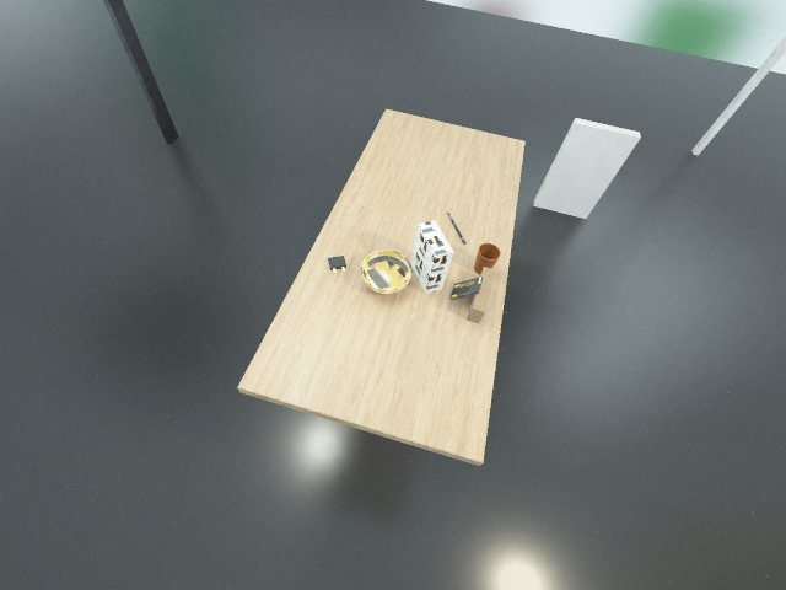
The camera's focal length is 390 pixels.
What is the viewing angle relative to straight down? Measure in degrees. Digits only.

35

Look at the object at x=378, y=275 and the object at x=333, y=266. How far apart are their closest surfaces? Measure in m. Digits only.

0.048

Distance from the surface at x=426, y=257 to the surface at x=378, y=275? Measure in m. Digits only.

0.146

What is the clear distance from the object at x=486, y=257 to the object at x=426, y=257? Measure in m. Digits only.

0.103

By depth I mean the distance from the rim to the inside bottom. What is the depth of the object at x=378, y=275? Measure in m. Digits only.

0.041

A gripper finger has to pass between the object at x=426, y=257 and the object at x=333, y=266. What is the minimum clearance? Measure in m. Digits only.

0.167

